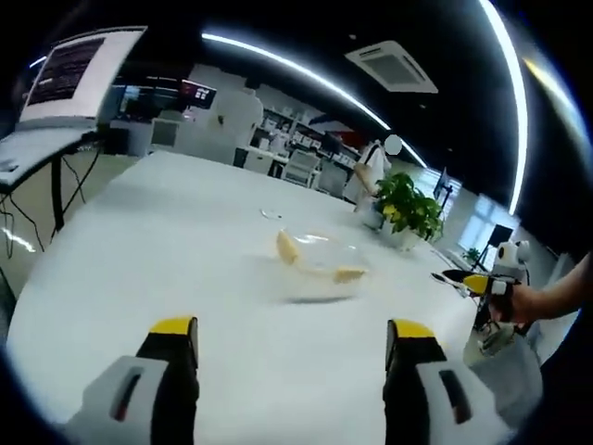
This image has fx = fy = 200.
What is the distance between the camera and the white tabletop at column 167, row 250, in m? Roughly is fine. That's 0.26 m.
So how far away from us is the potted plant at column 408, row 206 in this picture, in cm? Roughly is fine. It's roughly 74 cm from the lens.
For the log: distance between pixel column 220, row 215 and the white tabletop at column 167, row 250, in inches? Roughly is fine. I get 8 in.
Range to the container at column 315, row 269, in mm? Close to 277 mm.
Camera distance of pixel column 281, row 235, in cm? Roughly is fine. It's roughly 32 cm from the lens.
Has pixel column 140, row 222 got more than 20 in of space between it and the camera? Nope.
